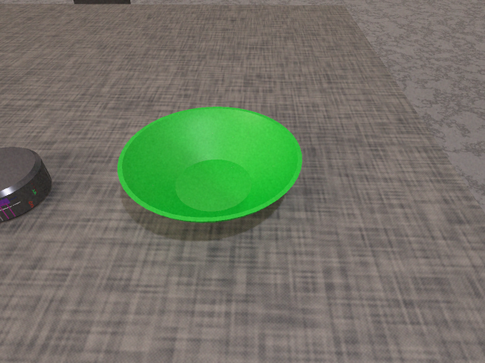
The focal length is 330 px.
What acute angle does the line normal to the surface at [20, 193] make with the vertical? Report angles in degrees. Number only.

89

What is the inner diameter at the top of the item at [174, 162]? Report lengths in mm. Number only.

167

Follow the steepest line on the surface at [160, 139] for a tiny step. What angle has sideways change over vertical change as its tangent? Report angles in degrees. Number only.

45

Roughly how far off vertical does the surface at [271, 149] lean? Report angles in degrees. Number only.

47

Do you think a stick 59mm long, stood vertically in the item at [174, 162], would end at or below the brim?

no

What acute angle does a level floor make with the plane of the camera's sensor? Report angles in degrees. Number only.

47

